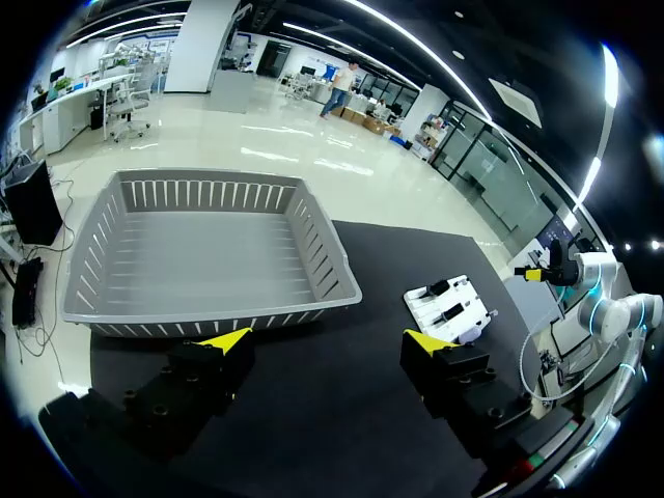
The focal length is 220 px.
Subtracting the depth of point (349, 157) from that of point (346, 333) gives -106.8 in.
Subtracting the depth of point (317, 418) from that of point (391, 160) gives 142.8 in.
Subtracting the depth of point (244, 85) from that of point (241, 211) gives -85.1 in.
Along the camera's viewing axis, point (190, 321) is 5.8 in out.
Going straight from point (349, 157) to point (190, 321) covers 126.8 in.
